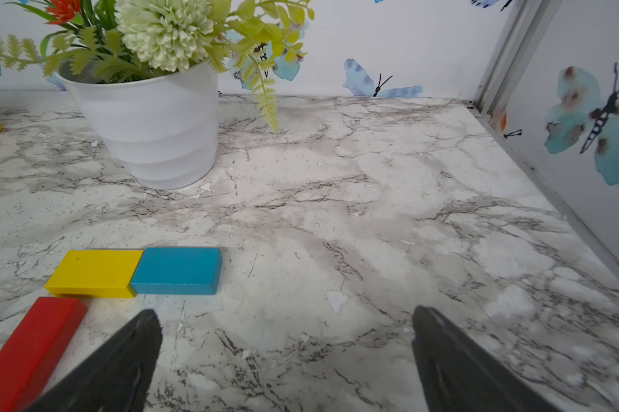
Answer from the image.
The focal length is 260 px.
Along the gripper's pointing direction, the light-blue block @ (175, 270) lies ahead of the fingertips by 82 mm.
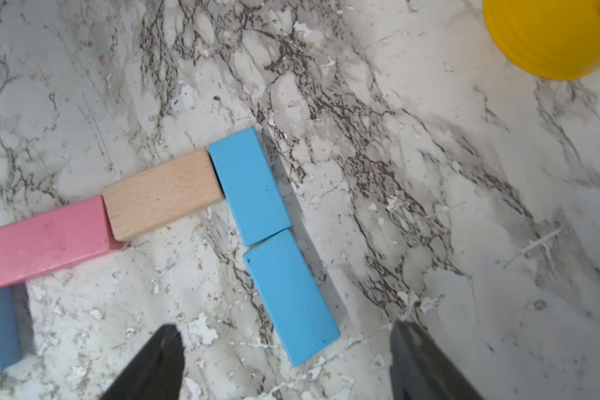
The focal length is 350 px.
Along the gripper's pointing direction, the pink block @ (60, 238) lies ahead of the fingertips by 82 mm.
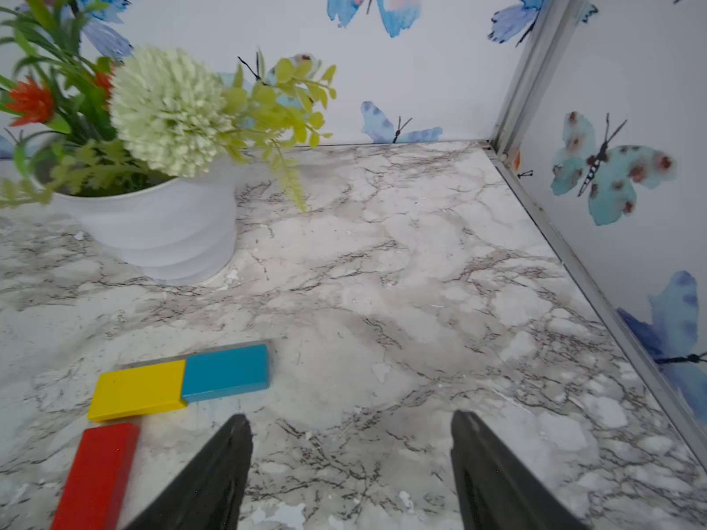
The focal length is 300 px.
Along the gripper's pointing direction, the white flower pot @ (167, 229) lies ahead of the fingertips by 139 mm.
